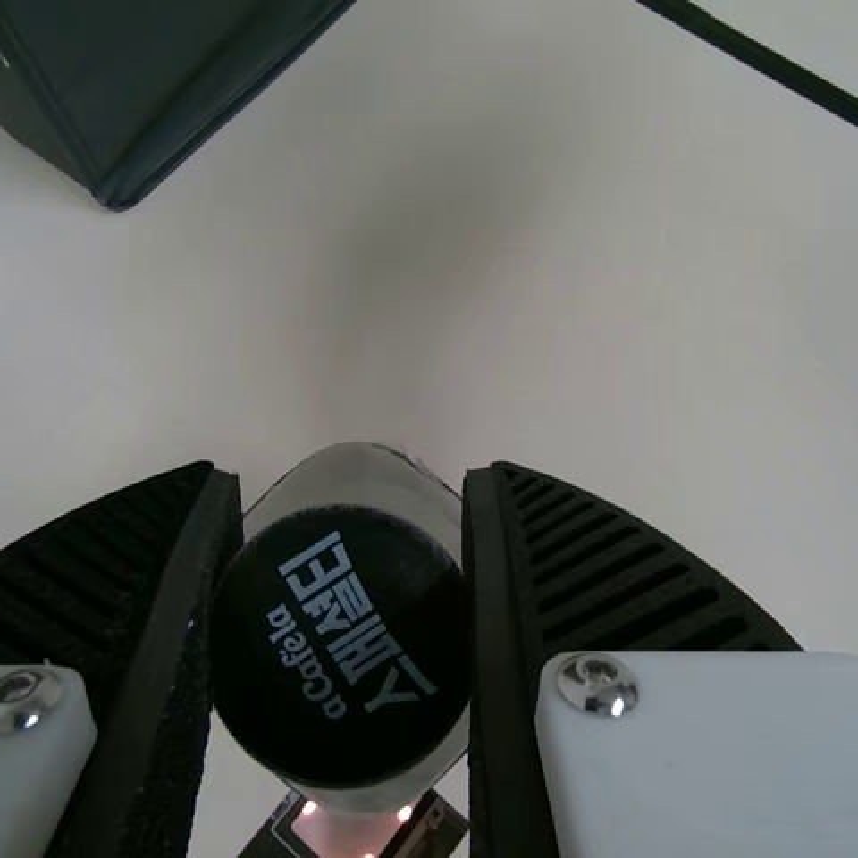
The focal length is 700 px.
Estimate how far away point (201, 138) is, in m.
0.35
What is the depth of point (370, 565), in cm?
10.0
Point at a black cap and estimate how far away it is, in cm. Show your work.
Position in the image: (338, 615)
Edges: (335, 506), (342, 787)
Size in pixels = √((342 − 335)² + (787 − 506)²) = 281 px
Actual size ≈ 4.0 cm
Distance = focal length × actual size / size in pixels = 700 × 4.0 / 281 = 10.0 cm
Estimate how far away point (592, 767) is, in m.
0.06
